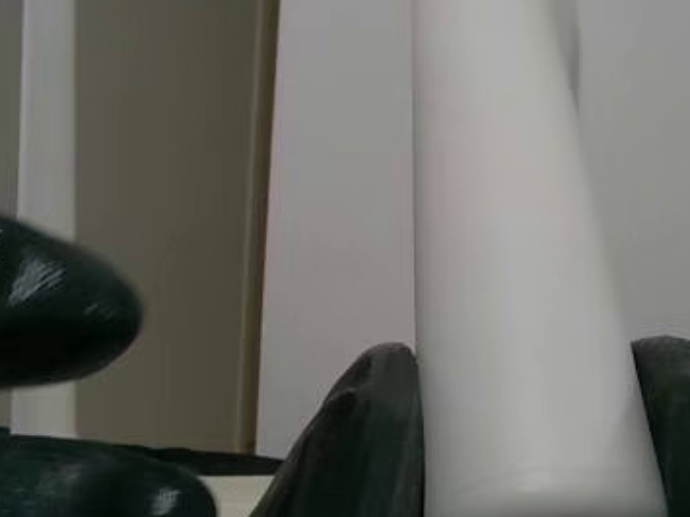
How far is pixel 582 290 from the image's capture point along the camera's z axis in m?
0.087

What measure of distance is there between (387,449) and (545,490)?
0.58 inches

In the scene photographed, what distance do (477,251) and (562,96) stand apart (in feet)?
0.109

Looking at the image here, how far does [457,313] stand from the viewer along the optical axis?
0.087 m

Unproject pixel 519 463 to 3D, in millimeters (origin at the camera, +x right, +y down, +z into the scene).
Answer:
(16, 19, 71)

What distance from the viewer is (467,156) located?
10.2cm

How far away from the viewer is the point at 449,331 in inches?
3.42

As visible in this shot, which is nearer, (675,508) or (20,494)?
(675,508)

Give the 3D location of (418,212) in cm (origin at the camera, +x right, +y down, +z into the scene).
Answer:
(1.0, -0.6, 10.7)

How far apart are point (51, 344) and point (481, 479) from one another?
6.3cm

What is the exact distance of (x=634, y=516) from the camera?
0.068m

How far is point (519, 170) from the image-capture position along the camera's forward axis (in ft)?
0.321

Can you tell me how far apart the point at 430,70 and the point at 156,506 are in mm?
86

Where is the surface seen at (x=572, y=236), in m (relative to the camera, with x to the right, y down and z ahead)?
(0.027, -0.003, 0.092)

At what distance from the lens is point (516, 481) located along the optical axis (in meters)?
0.070

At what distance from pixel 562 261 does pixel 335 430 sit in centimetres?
3.4

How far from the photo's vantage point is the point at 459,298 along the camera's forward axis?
0.089 meters

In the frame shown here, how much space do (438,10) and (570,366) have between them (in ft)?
0.222

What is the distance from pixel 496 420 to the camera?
7.5 cm
